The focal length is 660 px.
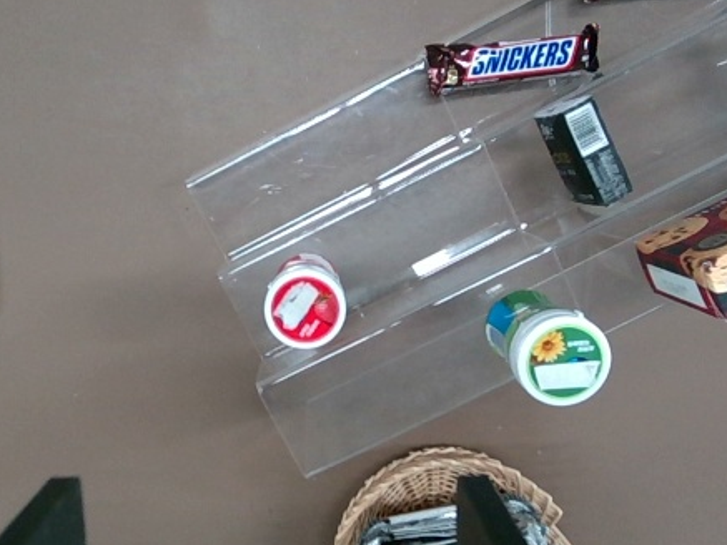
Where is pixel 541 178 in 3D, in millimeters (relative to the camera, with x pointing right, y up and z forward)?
(151, 81, 573)

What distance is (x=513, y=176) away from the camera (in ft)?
1.878

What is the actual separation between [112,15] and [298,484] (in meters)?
0.445

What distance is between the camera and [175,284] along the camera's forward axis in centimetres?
57.4

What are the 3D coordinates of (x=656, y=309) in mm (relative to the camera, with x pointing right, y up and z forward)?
(256, -32, 602)

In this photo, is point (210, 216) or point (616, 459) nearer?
point (210, 216)

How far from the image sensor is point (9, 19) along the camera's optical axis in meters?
0.522

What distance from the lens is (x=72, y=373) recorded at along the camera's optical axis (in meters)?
0.583

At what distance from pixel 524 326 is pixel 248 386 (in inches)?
12.42

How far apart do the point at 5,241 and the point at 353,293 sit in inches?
12.04

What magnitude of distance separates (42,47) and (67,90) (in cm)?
3.9

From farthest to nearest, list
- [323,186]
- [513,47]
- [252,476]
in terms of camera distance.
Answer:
[252,476], [323,186], [513,47]

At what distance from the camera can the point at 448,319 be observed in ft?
1.837

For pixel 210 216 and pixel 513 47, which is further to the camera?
pixel 210 216

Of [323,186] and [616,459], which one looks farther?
[616,459]

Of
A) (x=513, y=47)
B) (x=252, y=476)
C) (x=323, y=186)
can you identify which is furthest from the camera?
(x=252, y=476)

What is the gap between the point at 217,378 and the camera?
595mm

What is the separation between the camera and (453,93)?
0.553 m

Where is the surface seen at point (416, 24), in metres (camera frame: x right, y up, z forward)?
(0.044, 0.206, 0.546)

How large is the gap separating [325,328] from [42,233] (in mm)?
299

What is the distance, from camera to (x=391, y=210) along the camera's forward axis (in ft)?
1.874

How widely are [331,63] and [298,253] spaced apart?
162 mm

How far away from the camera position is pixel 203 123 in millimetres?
548
